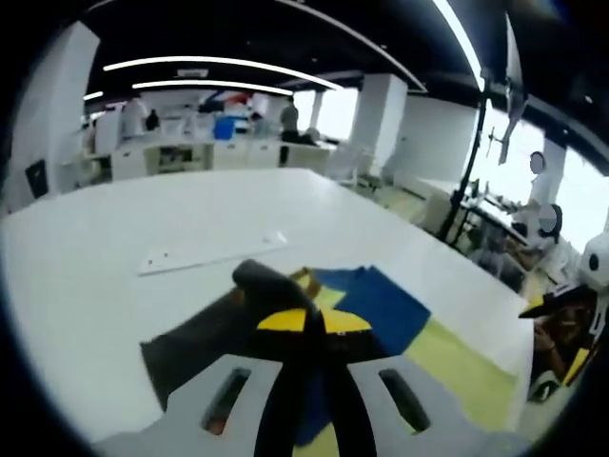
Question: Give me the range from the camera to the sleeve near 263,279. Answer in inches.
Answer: 5.4 in.

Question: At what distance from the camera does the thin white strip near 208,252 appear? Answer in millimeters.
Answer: 326 mm.

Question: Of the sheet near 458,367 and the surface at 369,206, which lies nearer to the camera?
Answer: The sheet near 458,367.

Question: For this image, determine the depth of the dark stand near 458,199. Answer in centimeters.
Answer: 65.4 cm.

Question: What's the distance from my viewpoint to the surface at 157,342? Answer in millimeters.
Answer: 151 mm.

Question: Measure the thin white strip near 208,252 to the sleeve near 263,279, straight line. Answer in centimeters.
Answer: 24.2 cm.

